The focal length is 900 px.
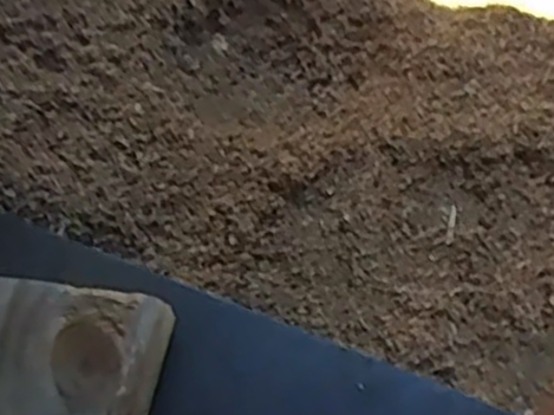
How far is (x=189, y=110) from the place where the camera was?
1634mm

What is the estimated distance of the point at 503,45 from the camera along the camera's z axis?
1.576 metres

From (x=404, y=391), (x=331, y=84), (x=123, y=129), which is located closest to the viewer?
(x=404, y=391)

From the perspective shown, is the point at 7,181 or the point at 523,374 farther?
the point at 7,181

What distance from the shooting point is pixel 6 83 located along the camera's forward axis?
154.8cm

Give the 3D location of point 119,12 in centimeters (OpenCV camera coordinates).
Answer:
(-29.6, -36.8, 171.7)

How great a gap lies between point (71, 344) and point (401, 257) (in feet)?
3.116

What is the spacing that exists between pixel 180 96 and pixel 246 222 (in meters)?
0.359

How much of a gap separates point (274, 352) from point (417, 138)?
99.9 cm

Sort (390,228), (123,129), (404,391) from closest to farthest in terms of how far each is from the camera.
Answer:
(404,391)
(390,228)
(123,129)

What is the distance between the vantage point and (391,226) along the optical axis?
4.602 feet

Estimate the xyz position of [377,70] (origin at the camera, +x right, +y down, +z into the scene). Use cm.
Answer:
(18.8, -25.7, 167.8)

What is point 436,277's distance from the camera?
53.67 inches

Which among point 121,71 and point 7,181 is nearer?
point 7,181

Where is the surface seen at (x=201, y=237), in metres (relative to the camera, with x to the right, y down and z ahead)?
(-0.119, 0.047, 1.436)

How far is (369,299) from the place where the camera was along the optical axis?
1.357 m

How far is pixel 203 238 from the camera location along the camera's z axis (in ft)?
4.693

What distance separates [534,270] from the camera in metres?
1.336

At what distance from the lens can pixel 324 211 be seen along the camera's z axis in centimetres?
142.0

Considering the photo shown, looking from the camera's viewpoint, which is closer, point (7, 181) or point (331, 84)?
point (7, 181)

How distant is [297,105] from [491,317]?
0.632 m

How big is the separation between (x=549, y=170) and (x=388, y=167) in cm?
25.6

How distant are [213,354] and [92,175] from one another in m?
1.003
